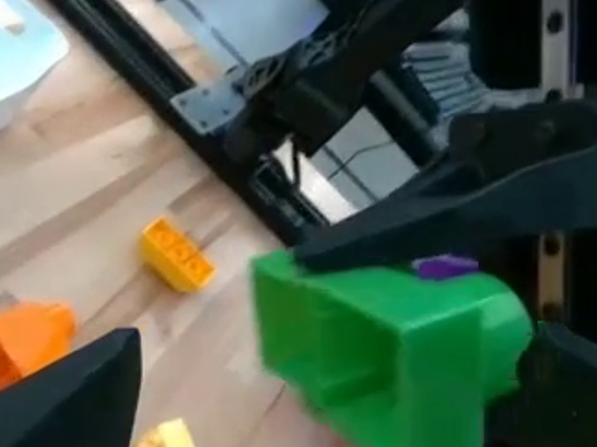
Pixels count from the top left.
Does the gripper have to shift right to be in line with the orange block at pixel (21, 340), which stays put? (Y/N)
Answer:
N
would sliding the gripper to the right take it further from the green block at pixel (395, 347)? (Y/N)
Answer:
N
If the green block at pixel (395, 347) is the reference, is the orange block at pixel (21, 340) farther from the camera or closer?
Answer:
farther
